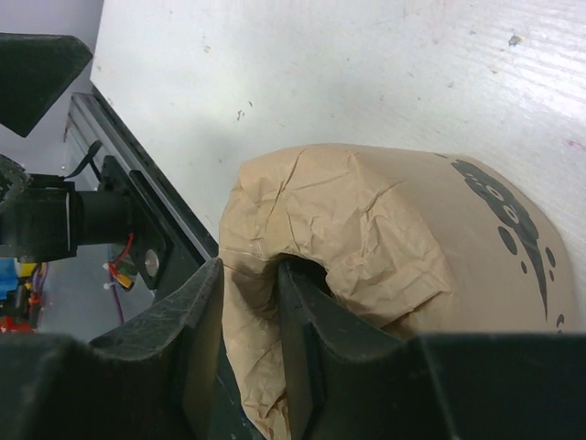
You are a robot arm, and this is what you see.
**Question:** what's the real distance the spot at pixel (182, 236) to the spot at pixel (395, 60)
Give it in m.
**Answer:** 0.262

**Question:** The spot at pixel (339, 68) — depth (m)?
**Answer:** 0.251

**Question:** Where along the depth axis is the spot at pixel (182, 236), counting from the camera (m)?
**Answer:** 0.396

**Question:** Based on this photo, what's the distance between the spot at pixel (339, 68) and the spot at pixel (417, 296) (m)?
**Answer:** 0.191

